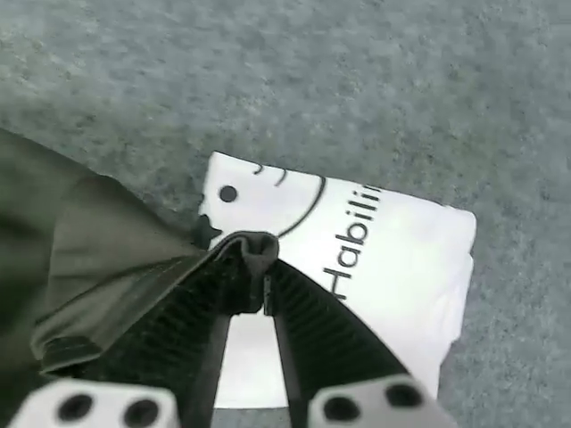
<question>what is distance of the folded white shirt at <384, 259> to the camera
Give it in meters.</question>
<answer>0.241 m</answer>
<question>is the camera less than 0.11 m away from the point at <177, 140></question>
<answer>Nope</answer>
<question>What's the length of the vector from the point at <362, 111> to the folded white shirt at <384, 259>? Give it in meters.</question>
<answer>0.092 m</answer>
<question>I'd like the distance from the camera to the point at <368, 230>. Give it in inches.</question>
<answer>9.4 in</answer>
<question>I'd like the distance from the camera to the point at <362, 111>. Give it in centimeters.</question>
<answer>25.3 cm</answer>
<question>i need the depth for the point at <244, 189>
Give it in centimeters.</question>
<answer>22.7 cm</answer>
